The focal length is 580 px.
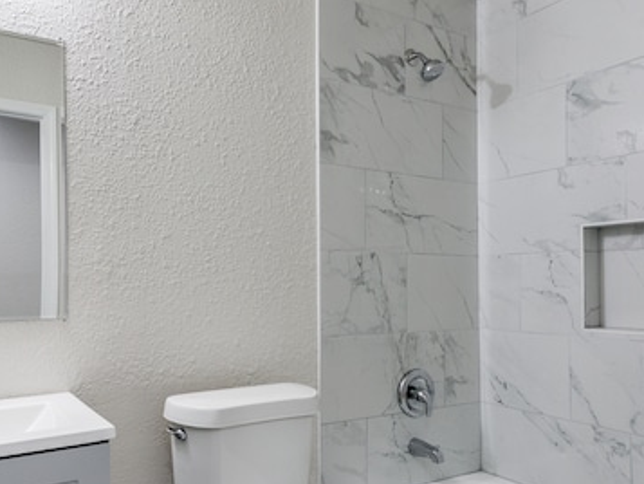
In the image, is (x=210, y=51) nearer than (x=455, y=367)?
Yes

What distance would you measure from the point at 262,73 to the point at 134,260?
0.76m

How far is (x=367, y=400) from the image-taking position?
206 centimetres

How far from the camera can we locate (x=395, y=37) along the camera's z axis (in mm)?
2238

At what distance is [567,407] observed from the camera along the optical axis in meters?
2.06

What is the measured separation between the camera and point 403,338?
7.08ft

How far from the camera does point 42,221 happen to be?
1531 mm

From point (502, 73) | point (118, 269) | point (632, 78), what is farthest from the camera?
point (502, 73)

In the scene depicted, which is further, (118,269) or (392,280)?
(392,280)

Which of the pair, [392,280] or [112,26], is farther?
[392,280]

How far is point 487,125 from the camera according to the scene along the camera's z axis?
2425 mm

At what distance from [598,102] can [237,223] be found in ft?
4.21

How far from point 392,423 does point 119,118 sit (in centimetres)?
140

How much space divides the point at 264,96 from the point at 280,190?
0.31 metres

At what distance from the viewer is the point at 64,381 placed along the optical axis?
1.53m

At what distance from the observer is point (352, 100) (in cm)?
211

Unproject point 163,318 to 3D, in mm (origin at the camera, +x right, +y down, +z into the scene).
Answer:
(-479, 231, 1696)

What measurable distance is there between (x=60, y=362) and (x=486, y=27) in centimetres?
204

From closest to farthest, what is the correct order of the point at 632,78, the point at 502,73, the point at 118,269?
the point at 118,269 → the point at 632,78 → the point at 502,73

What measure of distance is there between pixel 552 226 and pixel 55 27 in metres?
1.74

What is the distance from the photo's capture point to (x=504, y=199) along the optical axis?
2.34 meters

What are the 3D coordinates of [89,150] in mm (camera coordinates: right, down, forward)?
(-659, -255, 1614)

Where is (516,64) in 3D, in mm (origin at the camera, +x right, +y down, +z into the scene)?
(739, -674, 2334)
